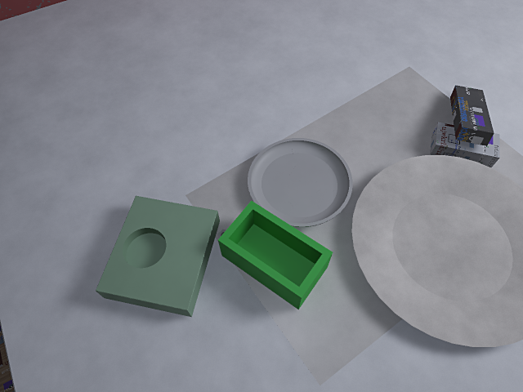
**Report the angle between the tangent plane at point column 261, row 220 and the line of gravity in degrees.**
0

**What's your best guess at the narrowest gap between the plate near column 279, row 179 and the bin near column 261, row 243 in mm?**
9

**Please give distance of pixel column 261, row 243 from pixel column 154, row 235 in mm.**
137

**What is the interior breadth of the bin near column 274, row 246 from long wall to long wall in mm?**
48

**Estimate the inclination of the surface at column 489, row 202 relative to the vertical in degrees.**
73

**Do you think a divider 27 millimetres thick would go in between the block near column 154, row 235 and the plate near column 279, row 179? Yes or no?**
Yes

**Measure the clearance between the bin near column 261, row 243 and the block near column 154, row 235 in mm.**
15

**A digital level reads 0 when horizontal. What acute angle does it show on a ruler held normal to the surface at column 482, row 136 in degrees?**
17

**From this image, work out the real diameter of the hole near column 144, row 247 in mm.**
53

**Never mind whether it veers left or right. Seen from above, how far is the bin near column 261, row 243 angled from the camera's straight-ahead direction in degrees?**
53

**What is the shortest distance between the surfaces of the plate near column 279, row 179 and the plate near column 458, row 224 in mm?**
11

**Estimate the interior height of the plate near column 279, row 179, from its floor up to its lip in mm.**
11

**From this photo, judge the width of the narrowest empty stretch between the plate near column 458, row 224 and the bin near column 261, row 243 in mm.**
34

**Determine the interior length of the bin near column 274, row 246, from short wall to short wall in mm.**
100

